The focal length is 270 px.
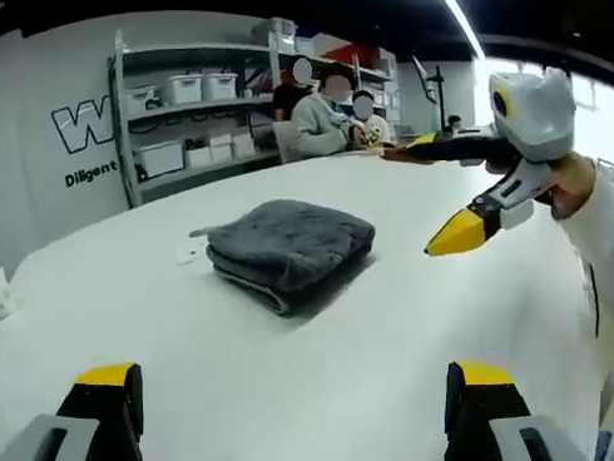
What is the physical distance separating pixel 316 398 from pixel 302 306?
119mm

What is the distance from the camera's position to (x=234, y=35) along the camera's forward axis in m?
2.523

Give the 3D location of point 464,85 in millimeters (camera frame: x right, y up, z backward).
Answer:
(3649, 3386, -4642)

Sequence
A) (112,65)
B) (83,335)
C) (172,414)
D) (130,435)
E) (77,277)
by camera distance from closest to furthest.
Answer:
(130,435), (172,414), (83,335), (77,277), (112,65)

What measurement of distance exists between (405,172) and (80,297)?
3.437ft

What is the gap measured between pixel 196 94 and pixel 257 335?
2.171 m

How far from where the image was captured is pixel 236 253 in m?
0.303

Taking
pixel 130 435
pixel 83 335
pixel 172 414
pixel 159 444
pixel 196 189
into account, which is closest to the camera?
pixel 130 435

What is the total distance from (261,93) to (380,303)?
3325 millimetres

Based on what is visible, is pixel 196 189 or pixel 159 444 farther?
pixel 196 189

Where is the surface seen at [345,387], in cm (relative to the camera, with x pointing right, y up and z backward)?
(3.2, -12.2, -17.9)

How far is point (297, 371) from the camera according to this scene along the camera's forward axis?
199 mm

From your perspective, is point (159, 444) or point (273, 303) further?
point (273, 303)

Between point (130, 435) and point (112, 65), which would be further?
point (112, 65)

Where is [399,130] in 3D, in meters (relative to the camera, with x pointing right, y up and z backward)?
(1.598, 1.732, -4.161)

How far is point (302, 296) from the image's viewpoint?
0.977ft

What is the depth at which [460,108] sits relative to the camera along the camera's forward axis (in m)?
4.904

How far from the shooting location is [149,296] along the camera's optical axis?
31.0 centimetres

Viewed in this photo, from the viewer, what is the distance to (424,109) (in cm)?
531.4

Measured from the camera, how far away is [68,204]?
1636 mm

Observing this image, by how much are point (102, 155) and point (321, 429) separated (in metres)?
2.657

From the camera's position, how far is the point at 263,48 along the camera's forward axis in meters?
2.133

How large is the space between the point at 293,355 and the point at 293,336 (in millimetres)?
24
